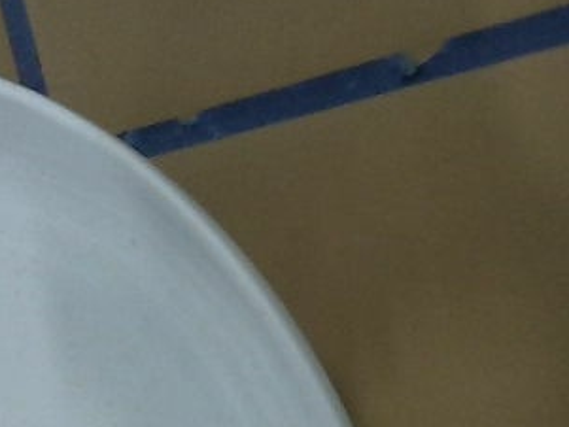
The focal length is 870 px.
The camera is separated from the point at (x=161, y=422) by 18.2 cm.
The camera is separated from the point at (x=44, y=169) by 18.0 cm.
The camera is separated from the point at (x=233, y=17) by 26.3 cm.
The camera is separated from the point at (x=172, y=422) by 18.1 cm.
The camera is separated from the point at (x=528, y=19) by 22.7 cm.
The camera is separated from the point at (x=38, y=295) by 18.9 cm.
